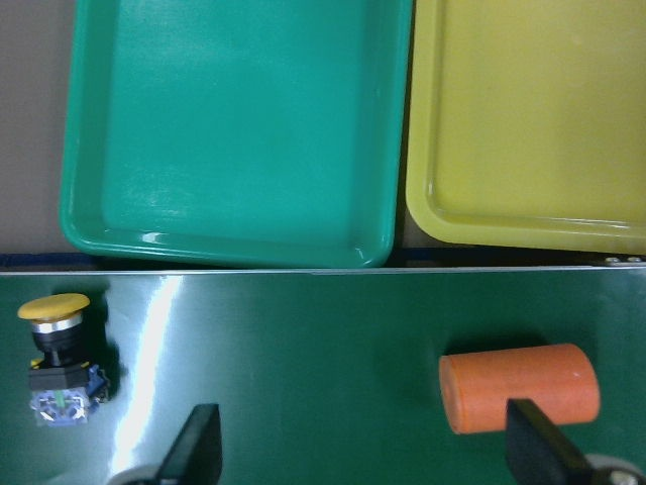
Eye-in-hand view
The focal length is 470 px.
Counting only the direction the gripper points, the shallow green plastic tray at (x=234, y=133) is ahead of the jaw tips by 0.22 meters.
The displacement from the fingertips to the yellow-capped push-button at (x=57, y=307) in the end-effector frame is 0.17 meters left, 0.01 meters up and 0.11 meters forward.
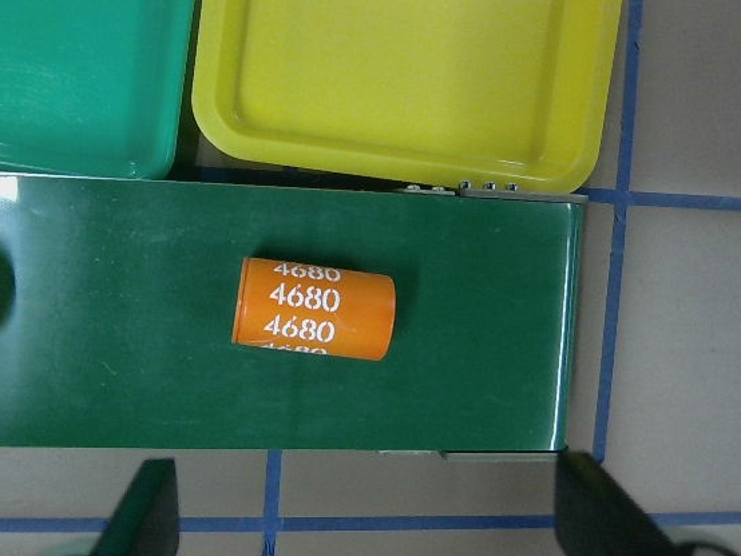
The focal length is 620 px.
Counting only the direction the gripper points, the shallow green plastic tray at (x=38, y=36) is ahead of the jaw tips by 0.25 meters.
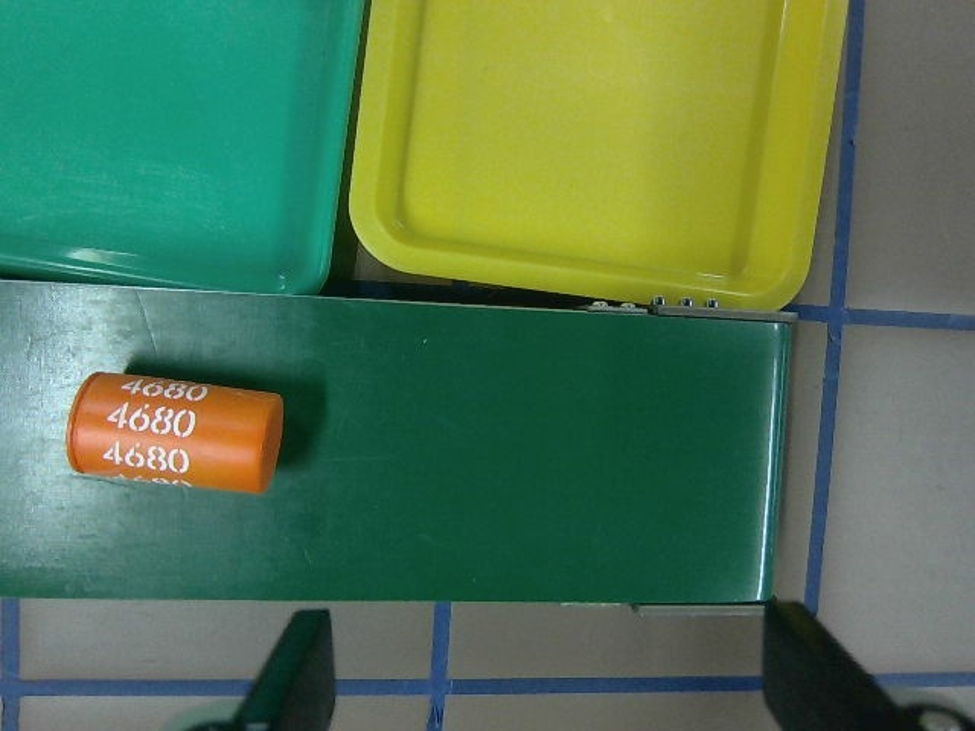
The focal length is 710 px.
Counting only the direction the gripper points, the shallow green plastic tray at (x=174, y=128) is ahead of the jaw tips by 0.25 meters.
